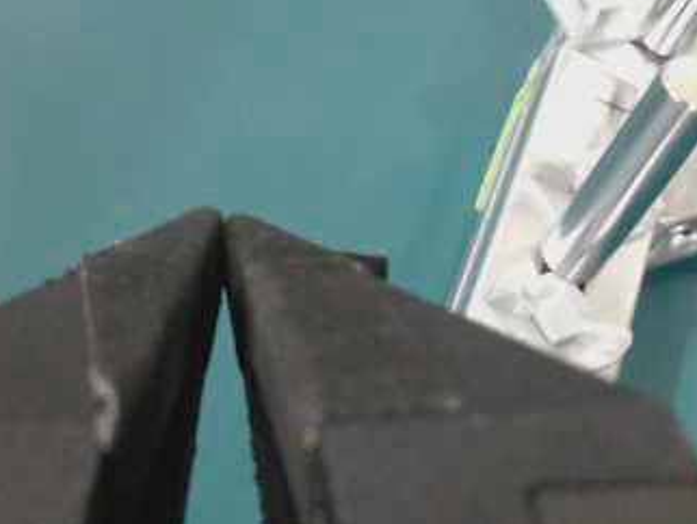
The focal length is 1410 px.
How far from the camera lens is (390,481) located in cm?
8.0

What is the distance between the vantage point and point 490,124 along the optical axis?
33.1 cm

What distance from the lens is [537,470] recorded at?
0.265ft

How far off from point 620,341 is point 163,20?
0.13 m

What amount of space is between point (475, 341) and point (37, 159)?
0.20 meters

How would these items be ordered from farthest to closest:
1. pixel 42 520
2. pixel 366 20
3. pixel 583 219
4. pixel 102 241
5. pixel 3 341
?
pixel 366 20, pixel 102 241, pixel 583 219, pixel 3 341, pixel 42 520

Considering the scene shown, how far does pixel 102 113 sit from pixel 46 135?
0.01 metres

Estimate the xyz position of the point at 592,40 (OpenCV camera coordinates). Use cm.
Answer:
(5.2, -4.7, 30.3)

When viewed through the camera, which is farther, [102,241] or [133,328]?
[102,241]

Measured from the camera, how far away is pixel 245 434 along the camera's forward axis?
26.1 cm

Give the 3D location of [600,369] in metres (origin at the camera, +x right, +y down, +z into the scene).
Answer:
(0.044, 0.019, 0.251)

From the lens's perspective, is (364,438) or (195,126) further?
(195,126)

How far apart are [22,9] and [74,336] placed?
0.741 ft

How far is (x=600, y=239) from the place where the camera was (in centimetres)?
25.3

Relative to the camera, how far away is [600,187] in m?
0.25

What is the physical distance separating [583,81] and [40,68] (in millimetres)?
116

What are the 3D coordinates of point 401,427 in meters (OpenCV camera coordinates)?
(0.003, 0.010, 0.084)

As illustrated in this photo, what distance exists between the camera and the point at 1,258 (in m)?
0.27

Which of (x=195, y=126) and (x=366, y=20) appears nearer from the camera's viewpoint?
(x=195, y=126)

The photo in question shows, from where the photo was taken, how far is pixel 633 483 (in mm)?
81

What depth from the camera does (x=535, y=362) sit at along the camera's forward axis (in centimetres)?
9.8

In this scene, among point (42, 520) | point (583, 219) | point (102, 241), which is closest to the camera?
point (42, 520)
